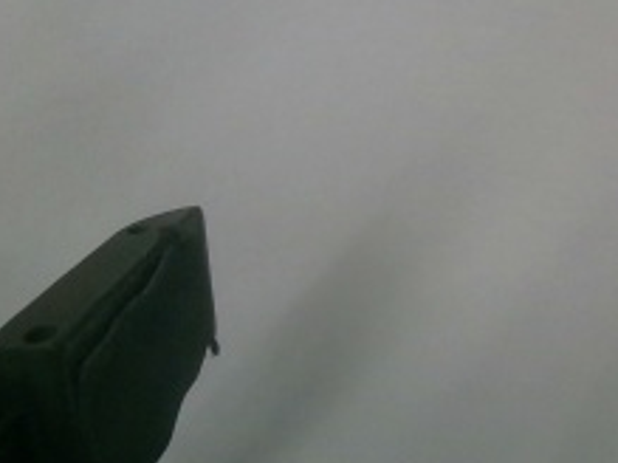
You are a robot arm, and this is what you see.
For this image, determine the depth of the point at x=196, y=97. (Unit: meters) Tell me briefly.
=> About 0.171 meters from the camera.
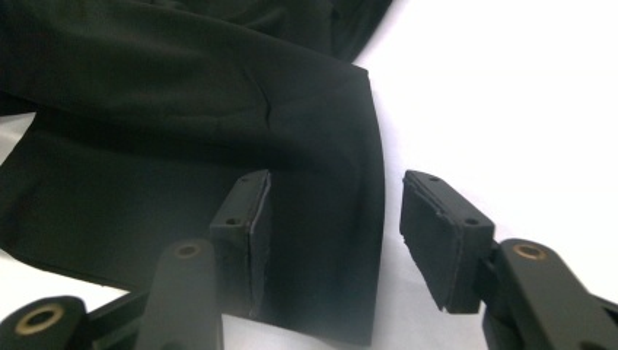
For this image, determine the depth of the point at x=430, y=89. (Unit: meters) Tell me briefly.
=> About 0.177 meters from the camera.
